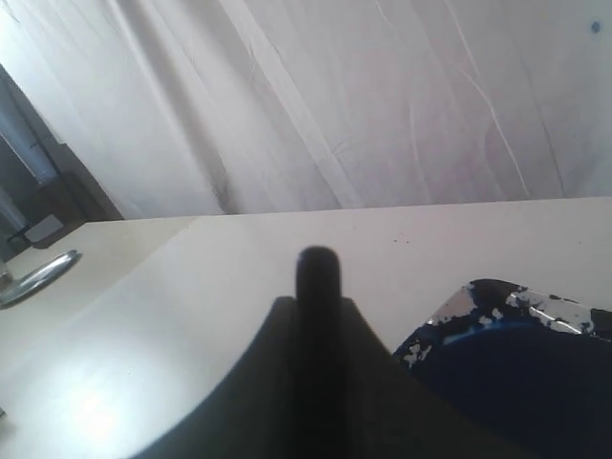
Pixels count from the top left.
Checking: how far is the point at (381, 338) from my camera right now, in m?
Approximately 0.454 metres
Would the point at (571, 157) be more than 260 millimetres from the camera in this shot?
Yes
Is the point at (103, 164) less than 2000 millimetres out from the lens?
Yes
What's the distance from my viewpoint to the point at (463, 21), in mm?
Approximately 542 millimetres
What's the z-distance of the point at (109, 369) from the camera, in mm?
Approximately 652 millimetres
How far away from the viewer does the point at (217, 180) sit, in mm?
Approximately 1153 millimetres
